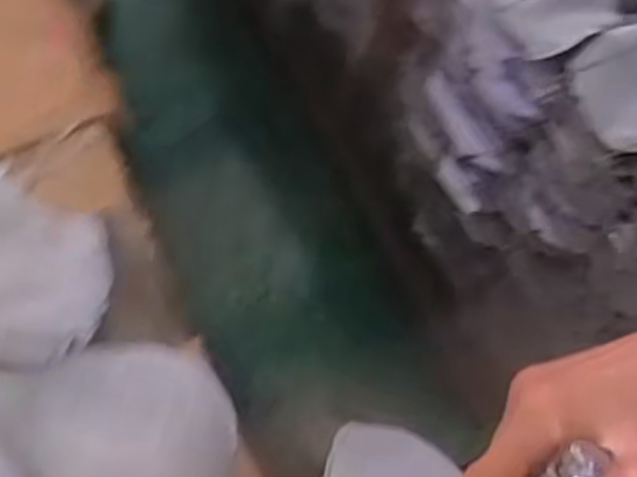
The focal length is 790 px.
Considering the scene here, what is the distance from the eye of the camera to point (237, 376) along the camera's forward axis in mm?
1367

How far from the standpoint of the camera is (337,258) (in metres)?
1.507

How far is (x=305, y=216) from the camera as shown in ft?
4.973

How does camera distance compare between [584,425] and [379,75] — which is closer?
[584,425]

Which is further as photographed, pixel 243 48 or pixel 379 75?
pixel 243 48

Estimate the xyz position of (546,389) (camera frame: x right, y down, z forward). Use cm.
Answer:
(10.2, 6.8, 35.7)

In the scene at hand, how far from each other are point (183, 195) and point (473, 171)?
626 millimetres

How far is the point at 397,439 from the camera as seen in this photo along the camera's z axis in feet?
1.672

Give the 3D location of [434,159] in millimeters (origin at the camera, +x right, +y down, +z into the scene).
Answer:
(169, -116, 1176)

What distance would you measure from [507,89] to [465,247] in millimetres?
396

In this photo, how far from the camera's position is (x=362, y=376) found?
139.2 cm

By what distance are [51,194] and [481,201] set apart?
2.033 feet

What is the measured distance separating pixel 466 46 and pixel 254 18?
1.076 meters

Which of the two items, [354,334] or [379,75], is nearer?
[379,75]

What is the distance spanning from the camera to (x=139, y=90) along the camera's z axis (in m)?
1.548

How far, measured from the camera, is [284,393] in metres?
1.377

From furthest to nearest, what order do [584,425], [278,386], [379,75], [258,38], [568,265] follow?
[258,38] > [278,386] > [379,75] > [568,265] > [584,425]

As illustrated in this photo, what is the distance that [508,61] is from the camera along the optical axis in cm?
93.0

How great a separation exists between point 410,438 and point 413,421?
2.950 feet

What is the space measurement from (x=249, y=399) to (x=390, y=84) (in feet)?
1.914

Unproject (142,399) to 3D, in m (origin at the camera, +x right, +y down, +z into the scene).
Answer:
(-0.145, 0.133, 0.636)

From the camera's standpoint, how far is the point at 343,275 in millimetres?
1492

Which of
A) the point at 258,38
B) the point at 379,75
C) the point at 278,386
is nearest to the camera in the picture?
the point at 379,75
